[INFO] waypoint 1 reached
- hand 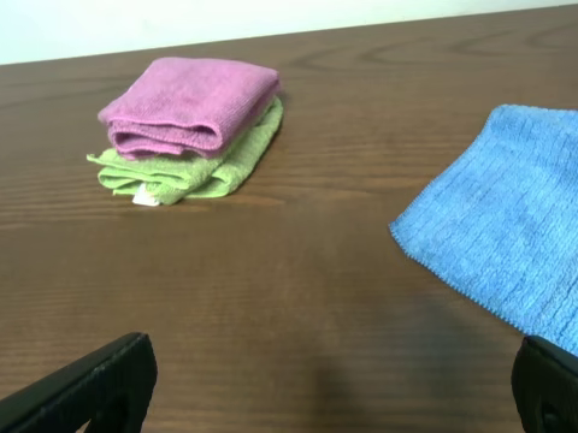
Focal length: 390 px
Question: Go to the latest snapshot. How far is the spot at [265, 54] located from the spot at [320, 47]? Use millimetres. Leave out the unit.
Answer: 72

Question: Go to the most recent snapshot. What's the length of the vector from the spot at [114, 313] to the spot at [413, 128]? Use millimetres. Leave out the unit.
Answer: 292

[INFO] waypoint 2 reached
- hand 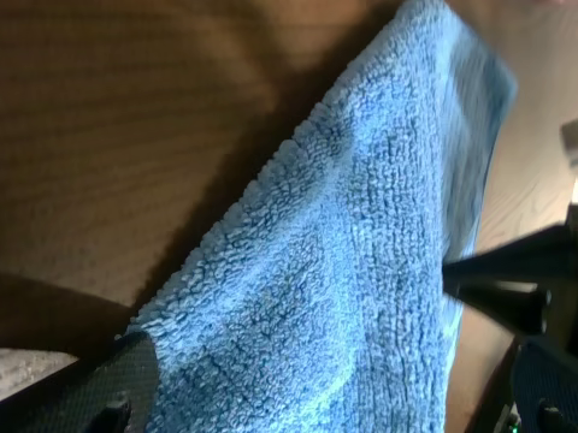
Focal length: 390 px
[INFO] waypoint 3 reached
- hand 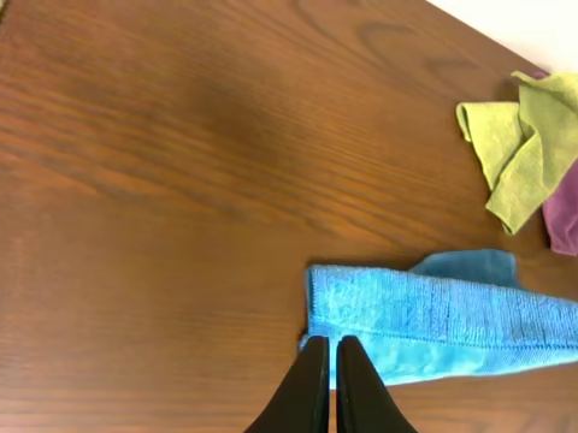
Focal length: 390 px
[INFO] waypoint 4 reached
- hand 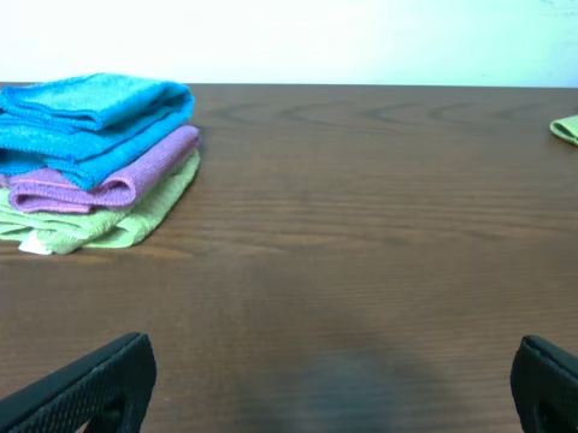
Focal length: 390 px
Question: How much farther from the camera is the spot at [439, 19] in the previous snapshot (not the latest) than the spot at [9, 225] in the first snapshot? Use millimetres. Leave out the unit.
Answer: 159

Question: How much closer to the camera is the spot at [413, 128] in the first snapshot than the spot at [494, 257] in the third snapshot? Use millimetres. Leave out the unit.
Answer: 94

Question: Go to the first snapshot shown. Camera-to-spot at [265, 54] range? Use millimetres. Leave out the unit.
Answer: 520

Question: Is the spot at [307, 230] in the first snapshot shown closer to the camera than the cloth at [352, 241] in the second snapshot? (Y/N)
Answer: N

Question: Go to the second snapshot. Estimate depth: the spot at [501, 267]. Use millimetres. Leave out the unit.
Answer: 199

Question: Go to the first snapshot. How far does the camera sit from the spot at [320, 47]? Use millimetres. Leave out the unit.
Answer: 516

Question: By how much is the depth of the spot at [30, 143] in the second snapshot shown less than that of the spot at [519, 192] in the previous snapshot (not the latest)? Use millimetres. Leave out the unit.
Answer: 416

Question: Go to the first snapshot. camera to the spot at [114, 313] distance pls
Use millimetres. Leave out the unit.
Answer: 273

